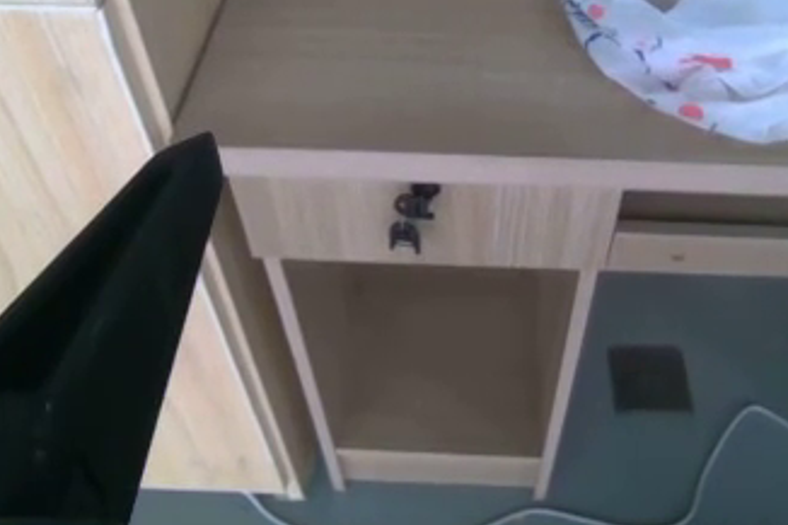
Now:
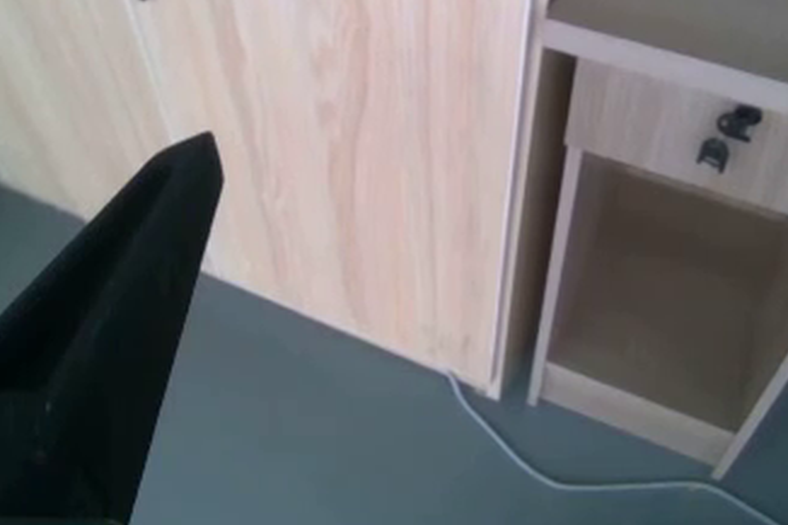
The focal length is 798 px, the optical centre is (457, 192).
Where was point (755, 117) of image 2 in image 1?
[431, 191]
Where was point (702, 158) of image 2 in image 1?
[394, 242]
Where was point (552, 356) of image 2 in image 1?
[340, 443]
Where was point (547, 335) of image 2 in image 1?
[325, 426]
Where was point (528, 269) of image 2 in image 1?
[278, 372]
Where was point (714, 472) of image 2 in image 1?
[535, 494]
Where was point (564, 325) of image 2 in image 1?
[341, 409]
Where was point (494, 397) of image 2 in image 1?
[297, 498]
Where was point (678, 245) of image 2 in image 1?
[441, 275]
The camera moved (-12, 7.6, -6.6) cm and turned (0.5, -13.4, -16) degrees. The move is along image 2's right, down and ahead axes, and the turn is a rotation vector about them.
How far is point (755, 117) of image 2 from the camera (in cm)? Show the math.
In image 1: (431, 191)
Lens distortion: small
With the camera's turn undone = (431, 191) rotated by (-0.5, 13.4, 16) degrees = (618, 217)
Parallax in x = 618 - 755 = -137 px
Pixels from centre = 618 - 457 = 161 px
Depth = (focal length * move right - pixels from centre * move ahead) / parallax = (798 * (-12) - 161 * (-6.6)) / (-137) = (-9576 - (-1062.6)) / (-137) = -8513.4 / (-137) = 62.1 cm
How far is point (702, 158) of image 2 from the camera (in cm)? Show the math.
In image 1: (394, 242)
Lens distortion: small
With the camera's turn undone = (394, 242) rotated by (-0.5, 13.4, 16) degrees = (567, 256)
Parallax in x = 567 - 702 = -135 px
Pixels from centre = 567 - 457 = 110 px
Depth = (focal length * move right - pixels from centre * move ahead) / parallax = (798 * (-12) - 110 * (-6.6)) / (-135) = (-9576 - (-726)) / (-135) = -8850 / (-135) = 65.6 cm
